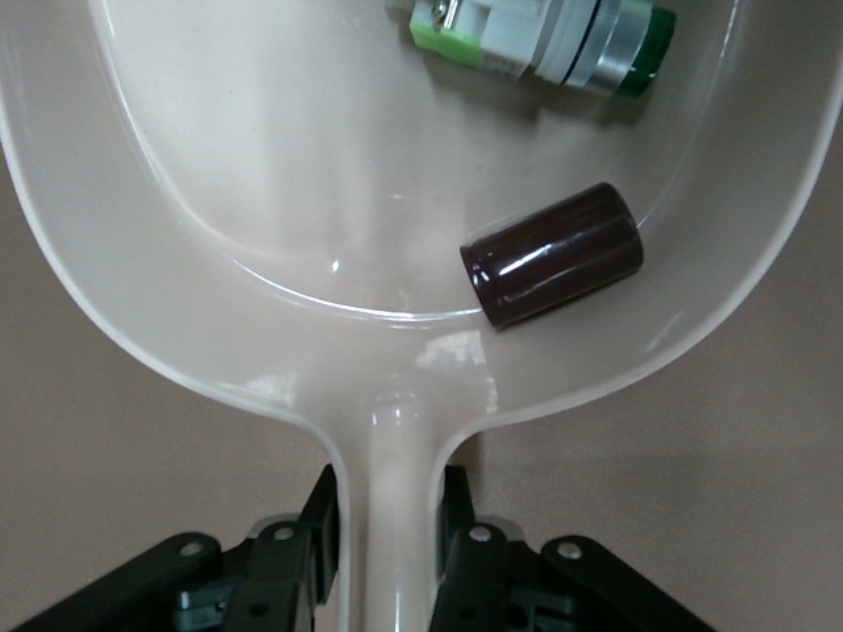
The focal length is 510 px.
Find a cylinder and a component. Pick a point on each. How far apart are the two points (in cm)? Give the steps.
Cylinder: pixel (551, 253), depth ≈ 17.5 cm
Component: pixel (540, 33), depth ≈ 16.1 cm
Gap across the image ≈ 6.8 cm
Depth gap = 17.5 - 16.1 = 1.4 cm
Straight-line distance = √(gap across the image² + depth gap²) = √(6.8² + 1.4²) = 6.9 cm
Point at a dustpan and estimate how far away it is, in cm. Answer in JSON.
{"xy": [264, 198], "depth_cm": 19.1}
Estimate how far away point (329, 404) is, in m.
0.16
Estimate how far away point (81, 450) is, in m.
0.22
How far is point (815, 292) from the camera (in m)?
0.18
